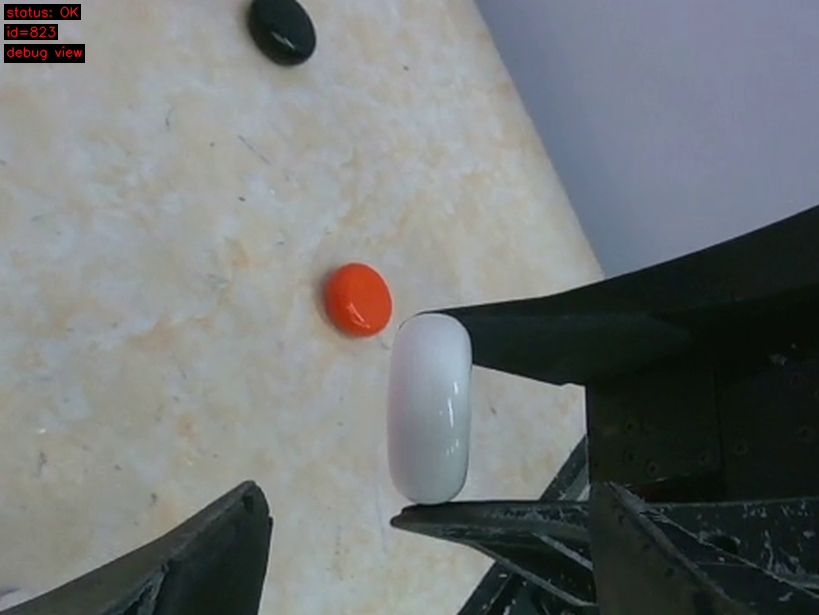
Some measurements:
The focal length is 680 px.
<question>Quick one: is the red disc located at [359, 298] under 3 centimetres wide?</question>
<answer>No.</answer>
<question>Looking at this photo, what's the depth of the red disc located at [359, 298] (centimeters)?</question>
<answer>Maybe 43.9 centimetres.</answer>
